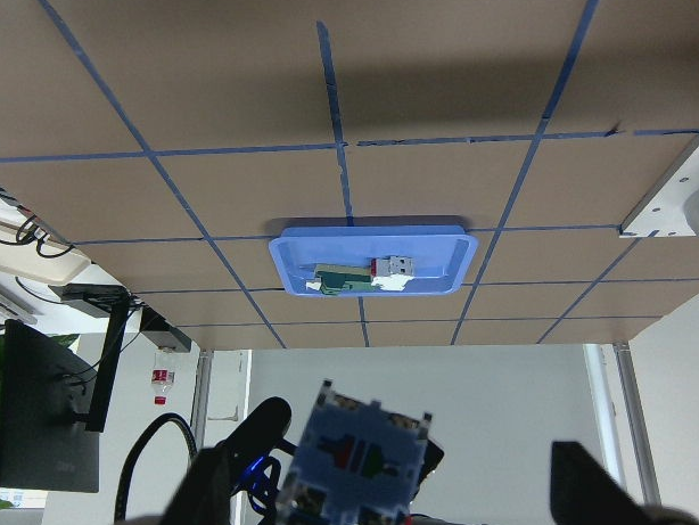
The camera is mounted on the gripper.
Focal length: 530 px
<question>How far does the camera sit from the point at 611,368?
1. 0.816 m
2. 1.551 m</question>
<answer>2</answer>
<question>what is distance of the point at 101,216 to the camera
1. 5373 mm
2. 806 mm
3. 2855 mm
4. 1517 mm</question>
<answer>2</answer>
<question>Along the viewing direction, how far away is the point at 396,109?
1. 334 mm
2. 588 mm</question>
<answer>2</answer>
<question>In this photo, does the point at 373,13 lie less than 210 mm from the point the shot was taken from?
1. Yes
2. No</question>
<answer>2</answer>
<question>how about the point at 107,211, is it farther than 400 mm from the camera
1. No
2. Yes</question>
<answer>2</answer>
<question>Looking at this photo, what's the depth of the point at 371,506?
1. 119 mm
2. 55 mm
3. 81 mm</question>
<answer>1</answer>
